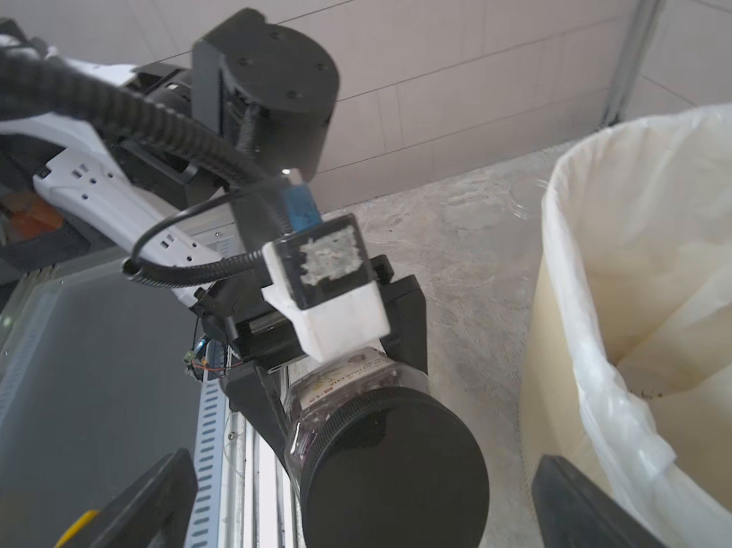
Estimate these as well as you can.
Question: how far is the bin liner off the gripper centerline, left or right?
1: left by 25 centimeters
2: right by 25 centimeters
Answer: 2

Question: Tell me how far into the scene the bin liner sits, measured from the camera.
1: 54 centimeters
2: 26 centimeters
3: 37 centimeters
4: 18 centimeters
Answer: 2

